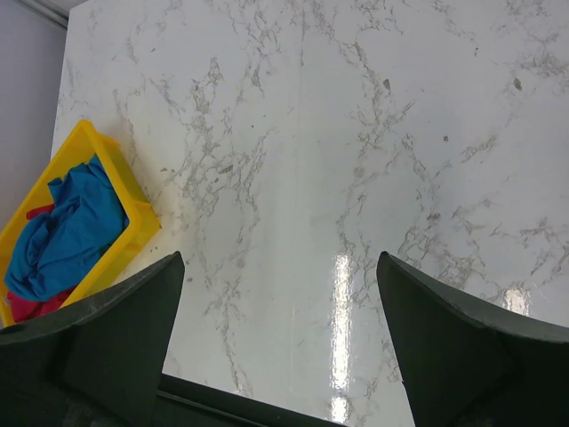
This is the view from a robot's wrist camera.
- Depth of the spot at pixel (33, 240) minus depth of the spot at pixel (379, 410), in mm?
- About 200 mm.
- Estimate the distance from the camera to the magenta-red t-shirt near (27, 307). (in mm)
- About 615 mm.
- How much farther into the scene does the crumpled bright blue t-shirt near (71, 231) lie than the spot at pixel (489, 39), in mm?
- About 198 mm.
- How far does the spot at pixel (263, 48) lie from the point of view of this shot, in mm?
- About 493 mm.
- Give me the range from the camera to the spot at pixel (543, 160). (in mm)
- About 319 mm.
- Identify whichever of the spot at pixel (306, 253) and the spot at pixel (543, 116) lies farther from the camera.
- The spot at pixel (306, 253).
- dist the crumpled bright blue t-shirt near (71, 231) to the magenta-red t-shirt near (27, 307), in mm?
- About 193 mm.
